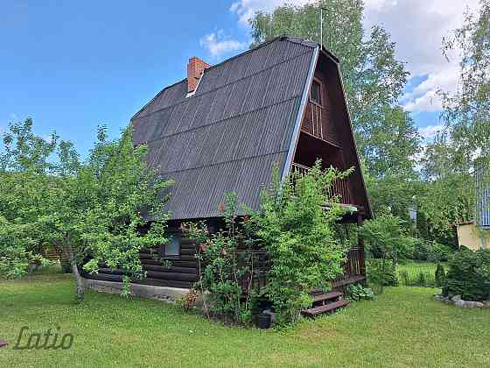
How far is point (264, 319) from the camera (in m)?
7.94
